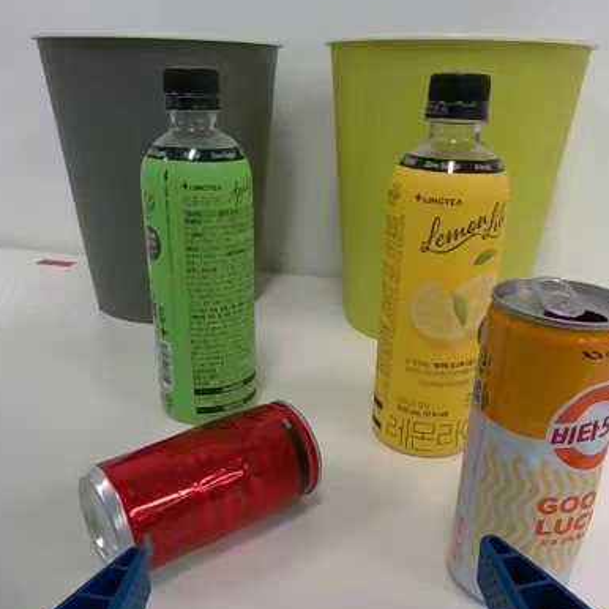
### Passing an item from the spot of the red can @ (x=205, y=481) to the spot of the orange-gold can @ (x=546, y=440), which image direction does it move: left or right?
Right.

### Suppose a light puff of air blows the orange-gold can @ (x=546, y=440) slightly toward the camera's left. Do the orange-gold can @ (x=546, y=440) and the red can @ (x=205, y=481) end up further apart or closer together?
Closer together.

